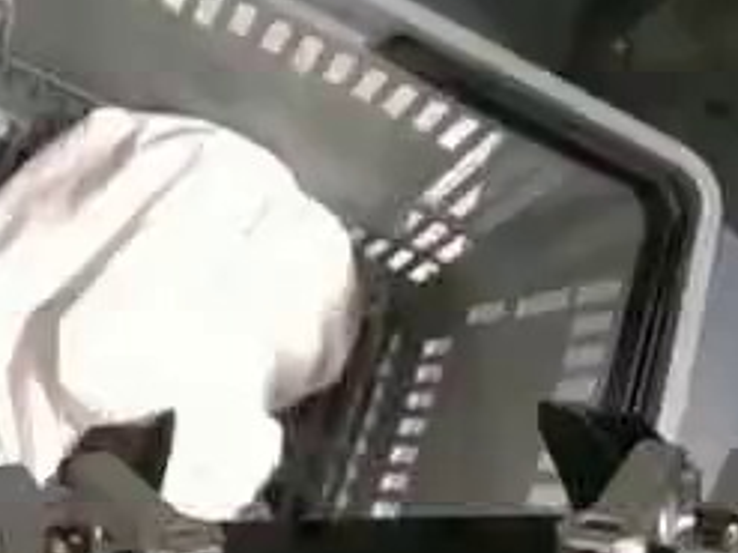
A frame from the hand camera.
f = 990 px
Prompt: Which has more distance from the camera: the spot at pixel (309, 500) or the white bundled cloth @ (144, 315)?
Response: the spot at pixel (309, 500)

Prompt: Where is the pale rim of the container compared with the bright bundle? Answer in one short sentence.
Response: The pale rim is to the right of the bright bundle.

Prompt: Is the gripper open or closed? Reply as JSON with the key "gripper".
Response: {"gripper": "open"}

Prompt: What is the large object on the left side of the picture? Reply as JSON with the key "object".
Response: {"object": "white bundled cloth"}

Prompt: Any idea how far the white bundled cloth @ (144, 315) is from the spot at pixel (153, 288) (metres)?
Response: 0.015m

Prompt: Distance of the spot at pixel (649, 94) from the lens (metres)?
Response: 0.725m

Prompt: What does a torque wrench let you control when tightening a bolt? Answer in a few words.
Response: How tightly it is turned

